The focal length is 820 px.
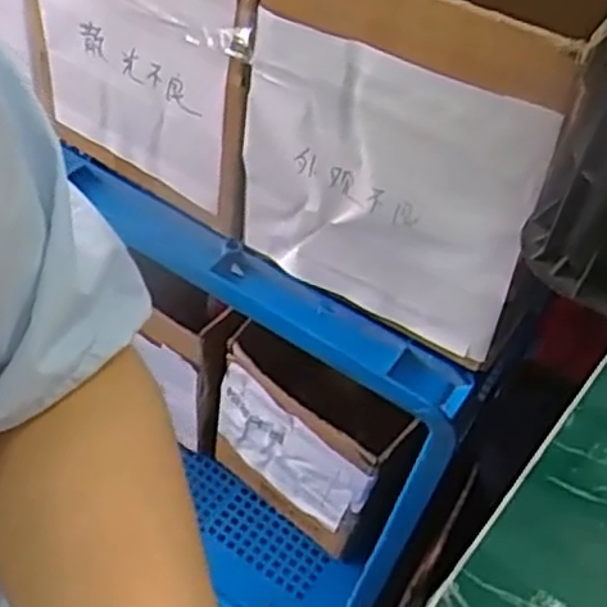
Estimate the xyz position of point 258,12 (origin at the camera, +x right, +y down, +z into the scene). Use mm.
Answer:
(-29, -184, 512)

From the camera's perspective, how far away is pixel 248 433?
100.2 cm

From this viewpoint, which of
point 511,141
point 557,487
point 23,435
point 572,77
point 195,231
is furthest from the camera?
point 195,231

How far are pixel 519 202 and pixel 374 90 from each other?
0.357 ft

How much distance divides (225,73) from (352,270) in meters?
0.168

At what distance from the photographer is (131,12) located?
1.876ft

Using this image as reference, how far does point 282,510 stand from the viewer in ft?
3.482

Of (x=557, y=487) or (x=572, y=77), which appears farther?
(x=572, y=77)

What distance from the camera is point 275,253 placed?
64.2 centimetres

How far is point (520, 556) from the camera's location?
32.0 centimetres

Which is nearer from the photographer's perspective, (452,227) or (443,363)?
(452,227)

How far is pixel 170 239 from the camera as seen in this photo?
2.215ft

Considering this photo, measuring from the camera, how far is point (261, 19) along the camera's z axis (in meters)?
0.513

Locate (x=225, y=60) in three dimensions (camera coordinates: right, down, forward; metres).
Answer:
(-0.053, -0.163, 0.545)

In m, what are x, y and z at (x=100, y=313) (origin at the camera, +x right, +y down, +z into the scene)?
(-0.074, 0.004, 0.297)

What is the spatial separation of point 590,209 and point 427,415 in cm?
23.8

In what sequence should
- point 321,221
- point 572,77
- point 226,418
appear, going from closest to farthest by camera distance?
point 572,77 < point 321,221 < point 226,418

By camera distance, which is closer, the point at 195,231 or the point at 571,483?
the point at 571,483

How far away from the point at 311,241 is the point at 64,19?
0.839 feet

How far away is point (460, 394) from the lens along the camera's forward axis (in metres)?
0.612

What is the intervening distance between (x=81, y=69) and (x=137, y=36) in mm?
88

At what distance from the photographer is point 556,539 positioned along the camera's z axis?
1.067 feet

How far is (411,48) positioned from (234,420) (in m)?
0.633
